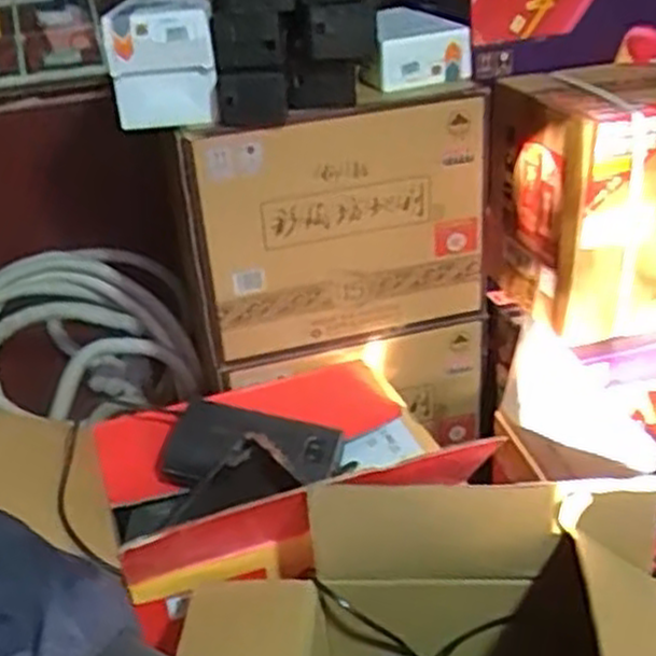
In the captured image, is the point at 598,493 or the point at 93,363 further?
the point at 93,363

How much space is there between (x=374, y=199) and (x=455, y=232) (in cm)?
12.2

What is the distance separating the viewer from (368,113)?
0.997m

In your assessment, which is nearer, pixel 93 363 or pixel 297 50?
pixel 297 50

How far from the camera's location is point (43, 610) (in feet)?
0.921

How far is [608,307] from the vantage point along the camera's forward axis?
3.553ft

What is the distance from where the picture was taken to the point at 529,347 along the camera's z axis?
1017 mm

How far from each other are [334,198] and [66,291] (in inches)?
20.97

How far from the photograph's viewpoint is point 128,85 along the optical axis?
3.042 feet

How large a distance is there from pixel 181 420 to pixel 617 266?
0.565 m

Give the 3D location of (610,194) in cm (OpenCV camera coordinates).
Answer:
(32.2, -15.2, 96.6)

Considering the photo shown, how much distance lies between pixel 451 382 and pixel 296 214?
367 millimetres

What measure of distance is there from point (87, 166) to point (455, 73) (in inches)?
24.10

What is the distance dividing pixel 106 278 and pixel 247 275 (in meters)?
0.404

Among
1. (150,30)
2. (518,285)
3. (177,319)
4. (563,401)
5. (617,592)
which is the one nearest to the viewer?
(617,592)

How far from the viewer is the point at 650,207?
39.26 inches

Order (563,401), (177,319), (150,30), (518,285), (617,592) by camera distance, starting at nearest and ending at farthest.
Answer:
(617,592) → (150,30) → (563,401) → (518,285) → (177,319)

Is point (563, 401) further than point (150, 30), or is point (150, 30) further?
point (563, 401)

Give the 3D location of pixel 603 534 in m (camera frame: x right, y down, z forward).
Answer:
(0.242, 0.182, 0.743)

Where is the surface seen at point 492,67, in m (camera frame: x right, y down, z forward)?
(0.211, -0.334, 1.084)

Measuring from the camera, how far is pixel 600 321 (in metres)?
1.103

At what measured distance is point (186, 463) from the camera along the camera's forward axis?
3.183ft

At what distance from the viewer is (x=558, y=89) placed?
104.0cm
